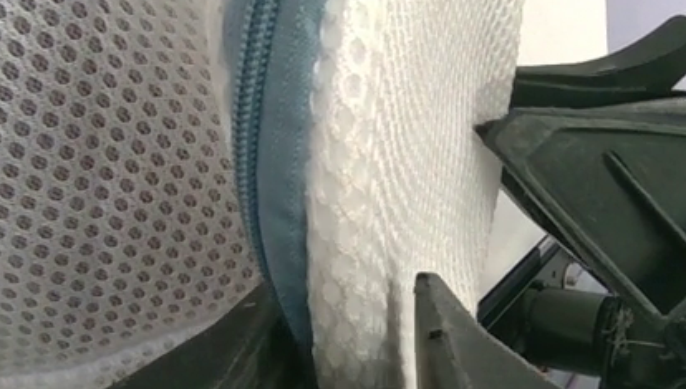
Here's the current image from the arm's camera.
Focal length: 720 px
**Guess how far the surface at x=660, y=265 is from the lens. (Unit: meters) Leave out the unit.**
0.208

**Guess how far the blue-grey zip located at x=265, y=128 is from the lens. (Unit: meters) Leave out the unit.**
0.098

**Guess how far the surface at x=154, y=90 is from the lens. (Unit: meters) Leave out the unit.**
0.133

